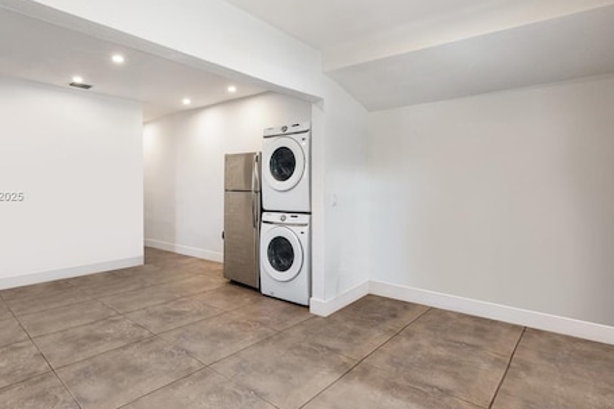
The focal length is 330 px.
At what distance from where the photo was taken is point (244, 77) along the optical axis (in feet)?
8.76

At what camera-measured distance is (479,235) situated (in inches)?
144

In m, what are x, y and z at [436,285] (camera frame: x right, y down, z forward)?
(1.44, 0.91, 3.91)

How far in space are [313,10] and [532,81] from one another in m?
2.17

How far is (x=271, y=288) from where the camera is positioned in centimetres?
398

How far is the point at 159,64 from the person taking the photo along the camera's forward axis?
3528mm

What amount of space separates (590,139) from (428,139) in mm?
1365

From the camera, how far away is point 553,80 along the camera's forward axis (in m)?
3.17

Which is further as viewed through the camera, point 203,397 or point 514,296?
point 514,296

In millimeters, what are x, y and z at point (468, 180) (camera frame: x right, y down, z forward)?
(1700, -266, 3679)

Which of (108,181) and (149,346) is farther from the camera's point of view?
(108,181)

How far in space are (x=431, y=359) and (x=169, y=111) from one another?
565 centimetres

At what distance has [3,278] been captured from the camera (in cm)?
393

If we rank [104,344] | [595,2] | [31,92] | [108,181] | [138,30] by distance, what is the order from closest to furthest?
1. [138,30]
2. [595,2]
3. [104,344]
4. [31,92]
5. [108,181]

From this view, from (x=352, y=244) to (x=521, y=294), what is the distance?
67.0 inches

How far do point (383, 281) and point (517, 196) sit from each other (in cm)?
173

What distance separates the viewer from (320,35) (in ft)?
9.95

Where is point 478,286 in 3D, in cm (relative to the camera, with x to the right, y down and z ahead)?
(178, 86, 367)

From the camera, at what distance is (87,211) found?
4.73 meters

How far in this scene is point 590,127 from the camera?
122 inches

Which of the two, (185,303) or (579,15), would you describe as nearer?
(579,15)

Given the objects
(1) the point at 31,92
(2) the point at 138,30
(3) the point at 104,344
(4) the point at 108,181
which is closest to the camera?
(2) the point at 138,30

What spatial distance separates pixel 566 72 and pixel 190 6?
3.13 m
